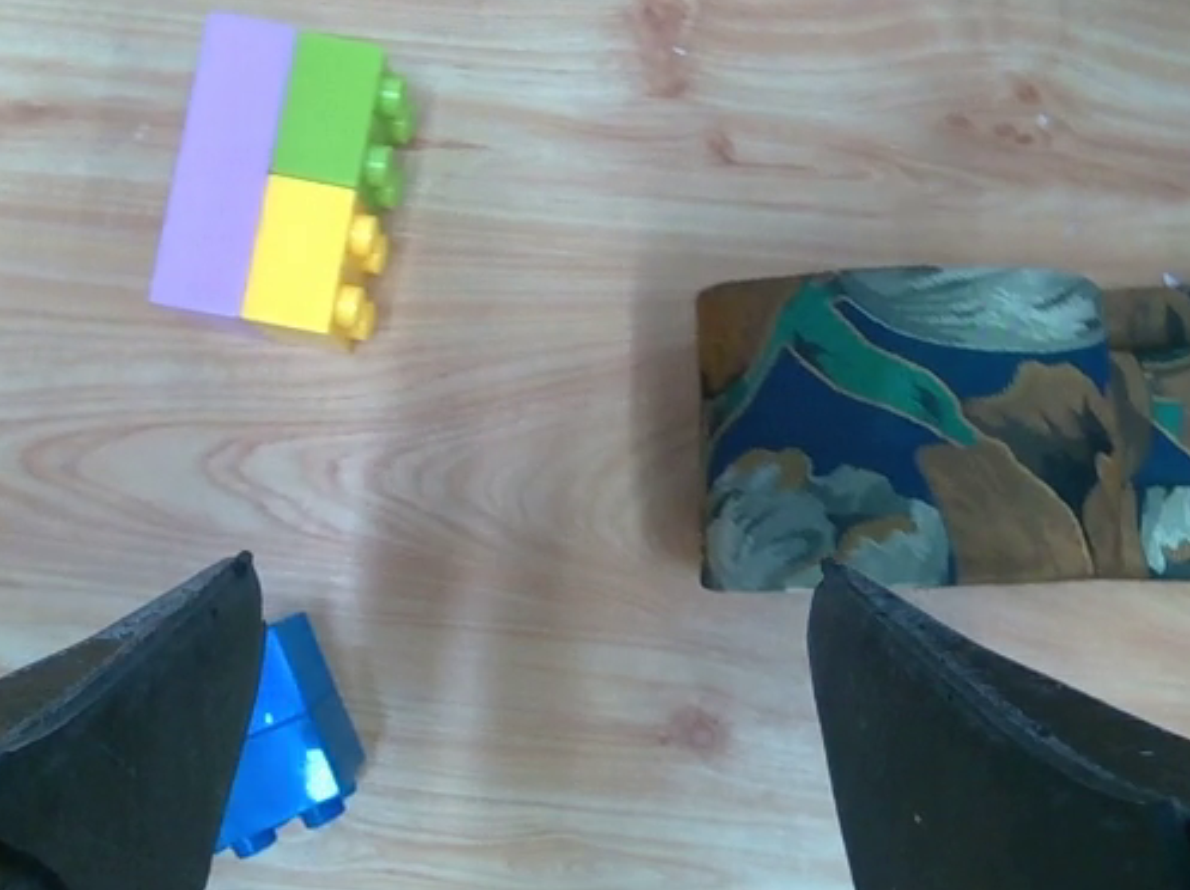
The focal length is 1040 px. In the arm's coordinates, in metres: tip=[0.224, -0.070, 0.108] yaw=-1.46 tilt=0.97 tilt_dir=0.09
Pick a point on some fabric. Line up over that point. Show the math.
Fabric: pixel (987, 424)
Going straight down, the gripper lands at: (525, 571)
Gap right in the picture ≈ 0.084 m
Gap up in the picture ≈ 0.028 m
Picture right, in the arm's axes = (cos(yaw), sin(yaw)) = (cos(-1.46), sin(-1.46)) = (0.111, -0.994)
Picture up, in the arm's axes = (-sin(yaw), cos(yaw)) = (0.994, 0.111)
Move = gap right * picture right + gap up * picture up = 0.084 * (0.111, -0.994) + 0.028 * (0.994, 0.111) = (0.037, -0.080) m
Goal = tip + move = (0.224, -0.070) + (0.037, -0.080) = (0.261, -0.150) m
Length of the move = sqrt(0.037^2 + (-0.080)^2) = 0.088 m
Lined up to begin with (within 0.02 m)? 0.088 >= 0.02, so no
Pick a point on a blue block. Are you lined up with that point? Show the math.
Blue block: pixel (305, 754)
Going straight down, the gripper lands at: (525, 571)
Gap right in the picture ≈ -0.046 m
Gap up in the picture ≈ -0.038 m
Picture right, in the arm's axes = (cos(yaw), sin(yaw)) = (cos(-1.46), sin(-1.46)) = (0.111, -0.994)
Picture up, in the arm's axes = (-sin(yaw), cos(yaw)) = (0.994, 0.111)
Move = gap right * picture right + gap up * picture up = -0.046 * (0.111, -0.994) + (-0.038) * (0.994, 0.111) = (-0.043, 0.042) m
Goal = tip + move = (0.224, -0.070) + (-0.043, 0.042) = (0.181, -0.028) m
Length of the move = sqrt((-0.043)^2 + 0.042^2) = 0.060 m
Lined up (within 0.02 m)? 0.060 >= 0.02, so no
